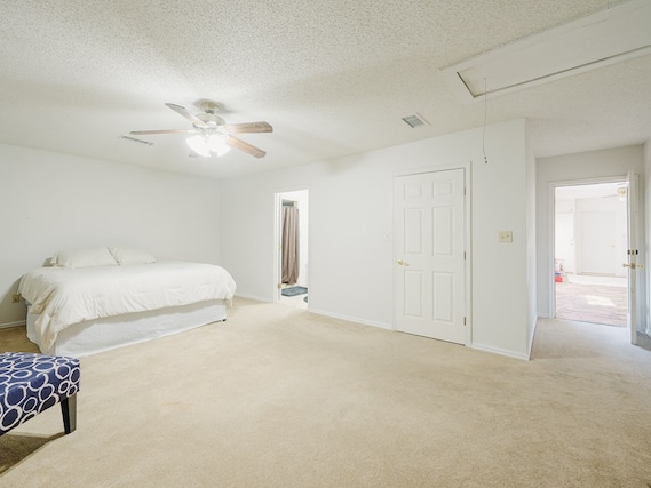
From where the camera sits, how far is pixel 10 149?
147 inches

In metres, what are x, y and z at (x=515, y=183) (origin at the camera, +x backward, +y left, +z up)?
(-3.10, -1.91, 0.62)

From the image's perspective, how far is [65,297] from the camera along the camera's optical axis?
2.61 meters

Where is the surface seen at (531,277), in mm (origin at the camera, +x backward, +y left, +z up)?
(-3571, -2379, -383)

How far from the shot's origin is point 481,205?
10.8 ft

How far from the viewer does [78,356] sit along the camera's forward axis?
108 inches

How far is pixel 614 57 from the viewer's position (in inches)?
81.8

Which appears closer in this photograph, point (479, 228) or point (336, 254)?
point (479, 228)

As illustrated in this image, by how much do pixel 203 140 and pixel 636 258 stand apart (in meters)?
5.08

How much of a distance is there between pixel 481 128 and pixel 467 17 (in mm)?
1843

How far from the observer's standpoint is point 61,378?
1.59 metres

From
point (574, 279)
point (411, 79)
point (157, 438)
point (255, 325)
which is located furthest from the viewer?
point (574, 279)

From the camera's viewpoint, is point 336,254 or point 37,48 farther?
point 336,254

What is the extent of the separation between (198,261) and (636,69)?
20.4ft

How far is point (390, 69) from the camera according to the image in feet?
7.09

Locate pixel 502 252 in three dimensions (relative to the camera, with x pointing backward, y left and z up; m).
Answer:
(-3.18, -1.83, -0.08)

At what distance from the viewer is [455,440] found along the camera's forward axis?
1.78 metres

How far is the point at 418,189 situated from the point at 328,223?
4.62 feet

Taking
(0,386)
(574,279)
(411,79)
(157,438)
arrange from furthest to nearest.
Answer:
(574,279) > (411,79) > (157,438) > (0,386)

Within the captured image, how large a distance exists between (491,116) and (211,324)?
407 centimetres

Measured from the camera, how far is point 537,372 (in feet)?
9.04

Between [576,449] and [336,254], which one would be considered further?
[336,254]

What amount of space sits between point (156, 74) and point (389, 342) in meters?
3.38
